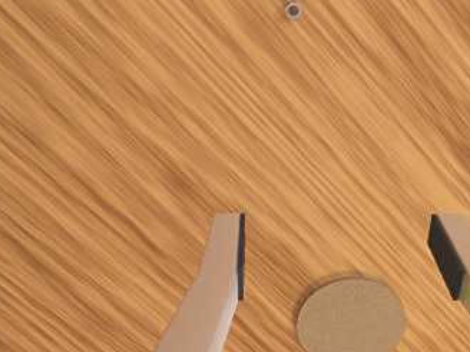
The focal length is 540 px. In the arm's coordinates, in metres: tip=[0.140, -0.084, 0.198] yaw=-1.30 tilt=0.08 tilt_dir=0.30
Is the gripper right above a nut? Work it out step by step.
Nut: pixel (288, 6)
Going straight down, the gripper lands at: (289, 39)
Error right in the image ≈ -0.001 m
Error up in the image ≈ 0.022 m
Image right, in the arm's axes = (cos(yaw), sin(yaw)) = (cos(-1.30), sin(-1.30)) = (0.267, -0.964)
Image up, in the arm's axes = (-sin(yaw), cos(yaw)) = (0.964, 0.267)
Move = error right · image right + error up · image up = -0.001 · (0.267, -0.964) + 0.022 · (0.964, 0.267) = (0.021, 0.007) m
New position = tip + move = (0.140, -0.084) + (0.021, 0.007) = (0.161, -0.077) m
Distance to move = √(0.021² + 0.007²) = 0.022 m
Lined up (within 0.02 m)? 0.022 ≥ 0.02, so no
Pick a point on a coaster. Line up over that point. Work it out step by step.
Coaster: pixel (351, 322)
Going straight down, the gripper lands at: (289, 39)
Error right in the image ≈ 0.057 m
Error up in the image ≈ -0.230 m
Image right, in the arm's axes = (cos(yaw), sin(yaw)) = (cos(-1.30), sin(-1.30)) = (0.267, -0.964)
Image up, in the arm's axes = (-sin(yaw), cos(yaw)) = (0.964, 0.267)
Move = error right · image right + error up · image up = 0.057 · (0.267, -0.964) + (-0.230) · (0.964, 0.267) = (-0.207, -0.116) m
New position = tip + move = (0.140, -0.084) + (-0.207, -0.116) = (-0.067, -0.200) m
Distance to move = √((-0.207)² + (-0.116)²) = 0.237 m
Lined up before moving (within 0.02 m)? 0.237 ≥ 0.02, so no
